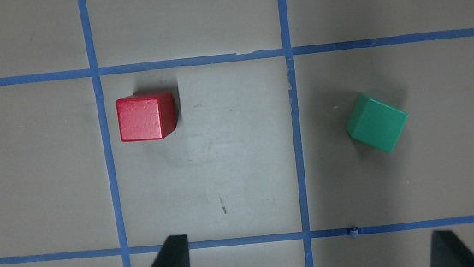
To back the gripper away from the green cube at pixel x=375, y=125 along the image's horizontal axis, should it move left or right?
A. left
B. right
A.
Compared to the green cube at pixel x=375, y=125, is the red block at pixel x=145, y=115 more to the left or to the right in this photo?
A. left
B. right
A.
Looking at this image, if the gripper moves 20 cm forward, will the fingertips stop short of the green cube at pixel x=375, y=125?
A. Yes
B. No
A.
